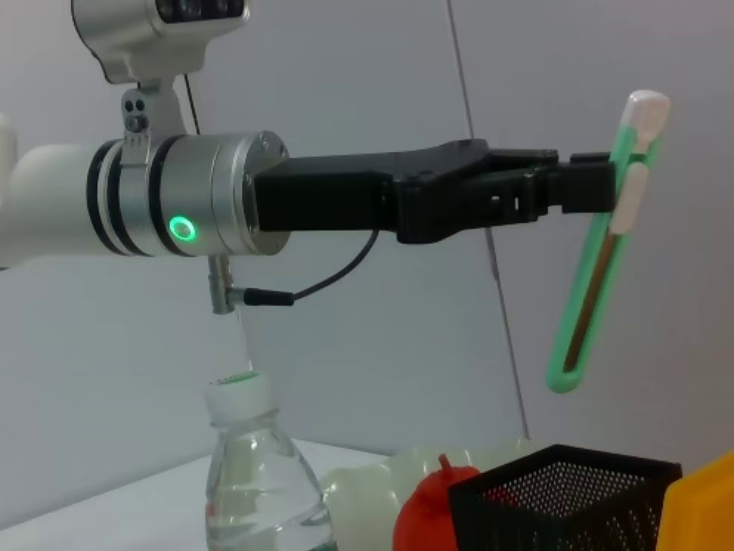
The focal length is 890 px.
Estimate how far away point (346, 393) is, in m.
0.903
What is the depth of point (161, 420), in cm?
99.3
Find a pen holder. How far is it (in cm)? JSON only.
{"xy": [554, 526], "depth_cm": 35.3}
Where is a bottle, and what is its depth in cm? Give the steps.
Pixel: (272, 548)
Opposite edges: (208, 546), (330, 519)
Size in pixels = sqrt((330 - 208)^2 + (546 - 519)^2) = 125 px
Physical size: about 5.8 cm
Distance = focal length * physical size / size in pixels = 890 * 5.8 / 125 = 41.3 cm
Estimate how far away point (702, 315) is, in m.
0.556
